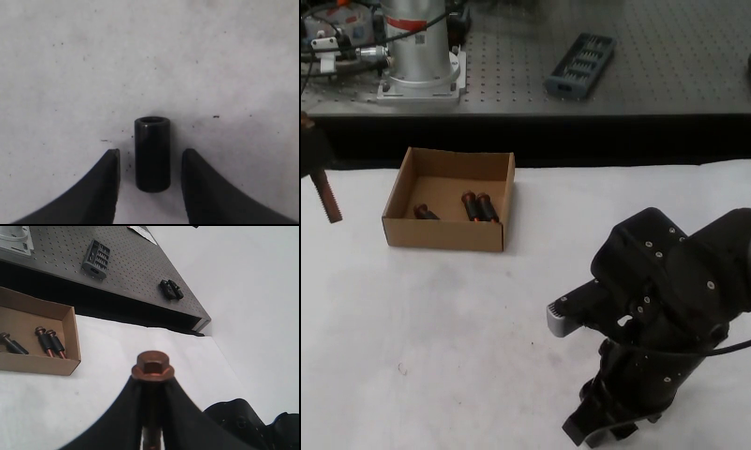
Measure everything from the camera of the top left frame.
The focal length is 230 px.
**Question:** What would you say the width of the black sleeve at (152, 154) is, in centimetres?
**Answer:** 1.7 centimetres

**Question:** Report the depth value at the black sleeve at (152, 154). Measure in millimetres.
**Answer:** 107 millimetres

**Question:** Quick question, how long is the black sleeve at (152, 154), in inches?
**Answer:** 1.4 inches

